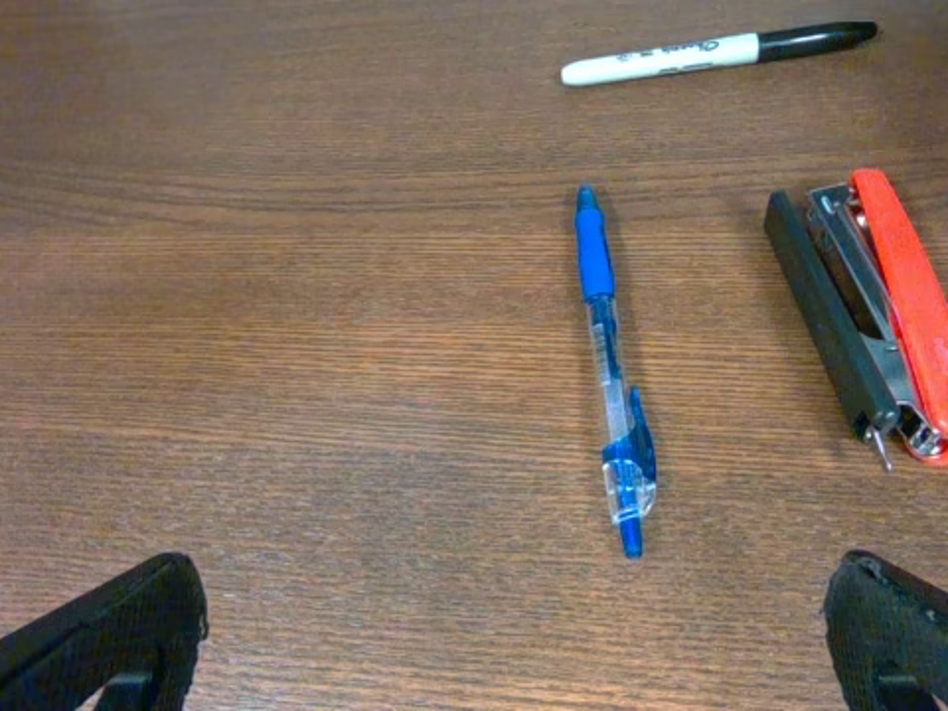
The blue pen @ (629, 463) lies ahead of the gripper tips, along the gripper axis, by 0.09 metres.
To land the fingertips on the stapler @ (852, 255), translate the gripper 0.11 metres right, 0.01 metres up and 0.13 metres forward.
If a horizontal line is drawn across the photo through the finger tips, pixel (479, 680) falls below it.
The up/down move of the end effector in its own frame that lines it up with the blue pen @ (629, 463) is 0.04 metres down.
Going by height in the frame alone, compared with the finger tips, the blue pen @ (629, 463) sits higher.
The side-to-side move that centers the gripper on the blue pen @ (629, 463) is 0.03 metres right.
